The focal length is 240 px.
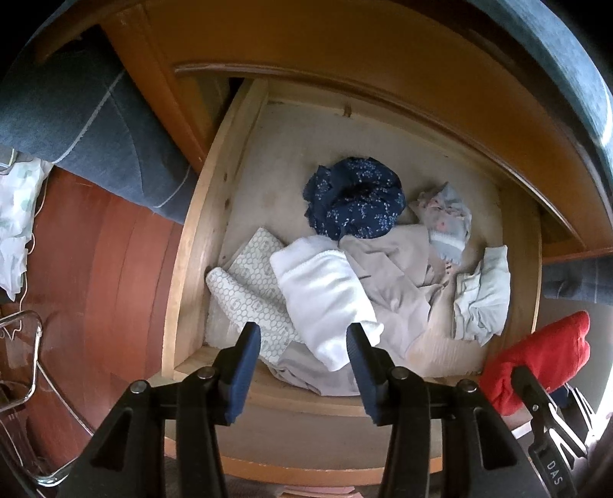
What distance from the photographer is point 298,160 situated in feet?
0.729

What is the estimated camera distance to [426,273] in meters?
0.205

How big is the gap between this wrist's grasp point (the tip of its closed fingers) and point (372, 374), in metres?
0.060

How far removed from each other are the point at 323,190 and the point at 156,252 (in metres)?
0.430

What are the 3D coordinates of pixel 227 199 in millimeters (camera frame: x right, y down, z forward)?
(-65, -55, 191)

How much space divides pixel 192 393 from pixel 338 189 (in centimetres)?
18.6

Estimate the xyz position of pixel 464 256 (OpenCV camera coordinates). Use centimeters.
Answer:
(19.1, -0.7, 23.1)

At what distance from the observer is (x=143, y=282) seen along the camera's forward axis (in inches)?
17.60

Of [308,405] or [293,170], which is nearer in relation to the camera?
[308,405]

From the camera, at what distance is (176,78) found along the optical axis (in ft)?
0.289

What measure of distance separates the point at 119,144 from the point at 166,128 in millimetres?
43

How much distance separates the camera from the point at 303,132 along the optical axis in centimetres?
22.5

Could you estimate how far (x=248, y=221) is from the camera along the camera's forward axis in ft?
0.701

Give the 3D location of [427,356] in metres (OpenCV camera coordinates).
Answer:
(0.139, 0.104, 0.222)

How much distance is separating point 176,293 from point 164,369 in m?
0.058

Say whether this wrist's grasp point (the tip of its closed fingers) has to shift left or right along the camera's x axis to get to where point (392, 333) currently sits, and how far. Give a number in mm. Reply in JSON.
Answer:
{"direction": "right", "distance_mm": 78}

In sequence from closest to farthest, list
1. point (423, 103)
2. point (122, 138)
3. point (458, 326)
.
point (423, 103), point (122, 138), point (458, 326)

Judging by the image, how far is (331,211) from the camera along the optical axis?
191mm

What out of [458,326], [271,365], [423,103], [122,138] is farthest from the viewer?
[458,326]

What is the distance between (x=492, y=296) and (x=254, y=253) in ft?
0.844

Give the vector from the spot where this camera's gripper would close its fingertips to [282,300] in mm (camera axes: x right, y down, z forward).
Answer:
(-17, -3, 67)

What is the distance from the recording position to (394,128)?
0.233 m

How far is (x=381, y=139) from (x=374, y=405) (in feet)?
0.854

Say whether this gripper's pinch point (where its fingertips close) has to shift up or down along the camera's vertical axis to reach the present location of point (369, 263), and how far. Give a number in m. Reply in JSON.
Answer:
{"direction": "up", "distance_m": 0.034}

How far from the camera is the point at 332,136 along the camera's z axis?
0.228 meters

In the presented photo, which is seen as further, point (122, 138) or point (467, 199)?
point (467, 199)

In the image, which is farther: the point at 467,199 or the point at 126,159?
the point at 467,199
